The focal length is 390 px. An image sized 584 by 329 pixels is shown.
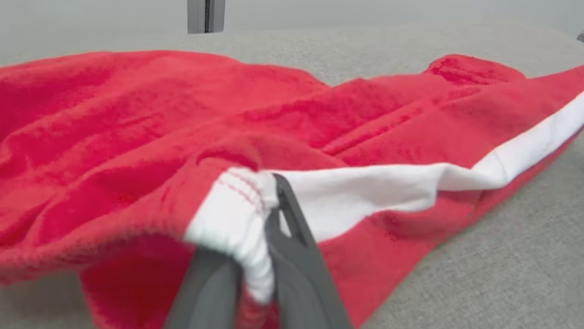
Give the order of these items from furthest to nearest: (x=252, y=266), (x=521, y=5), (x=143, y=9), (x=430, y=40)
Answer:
(x=521, y=5)
(x=143, y=9)
(x=430, y=40)
(x=252, y=266)

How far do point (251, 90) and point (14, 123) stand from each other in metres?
0.113

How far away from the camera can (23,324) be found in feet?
0.422

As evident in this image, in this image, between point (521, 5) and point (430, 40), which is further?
point (521, 5)

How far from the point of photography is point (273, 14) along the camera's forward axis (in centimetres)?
67.6

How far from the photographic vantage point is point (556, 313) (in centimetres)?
17.3

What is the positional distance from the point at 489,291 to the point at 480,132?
0.072m

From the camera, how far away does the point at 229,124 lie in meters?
0.174

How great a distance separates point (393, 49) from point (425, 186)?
0.820 feet

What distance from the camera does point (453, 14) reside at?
0.839 meters

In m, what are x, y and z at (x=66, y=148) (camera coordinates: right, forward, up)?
(-0.103, 0.172, 0.007)

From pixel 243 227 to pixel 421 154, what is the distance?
0.377 ft

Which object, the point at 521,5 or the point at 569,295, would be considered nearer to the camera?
the point at 569,295

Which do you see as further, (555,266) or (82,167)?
(555,266)

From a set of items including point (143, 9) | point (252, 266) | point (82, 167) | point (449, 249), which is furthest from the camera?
point (143, 9)

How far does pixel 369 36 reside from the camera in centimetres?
39.9

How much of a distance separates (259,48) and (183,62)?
139 mm

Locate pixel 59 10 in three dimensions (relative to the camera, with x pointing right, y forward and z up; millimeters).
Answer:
(-328, 527, 219)

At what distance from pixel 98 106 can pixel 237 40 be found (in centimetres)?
18.8

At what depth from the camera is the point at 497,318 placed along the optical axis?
0.545ft

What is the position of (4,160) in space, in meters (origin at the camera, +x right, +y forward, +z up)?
(-0.125, 0.161, 0.002)

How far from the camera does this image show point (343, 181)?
0.458 feet

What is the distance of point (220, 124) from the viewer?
172 millimetres
